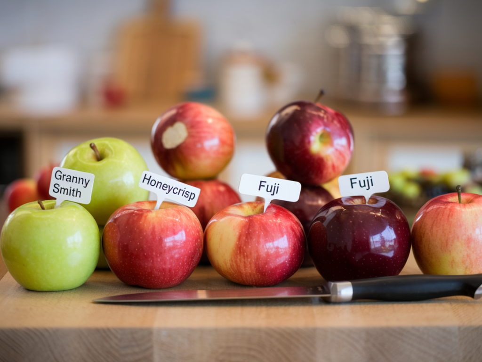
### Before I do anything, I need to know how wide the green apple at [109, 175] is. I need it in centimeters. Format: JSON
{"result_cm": 6.3}

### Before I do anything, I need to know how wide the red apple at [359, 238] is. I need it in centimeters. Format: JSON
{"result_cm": 8.0}

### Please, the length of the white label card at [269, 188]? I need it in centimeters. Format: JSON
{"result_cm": 4.9}

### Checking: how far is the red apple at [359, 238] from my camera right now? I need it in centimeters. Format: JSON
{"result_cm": 58.6}

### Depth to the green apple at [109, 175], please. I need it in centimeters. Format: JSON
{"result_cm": 63.3}

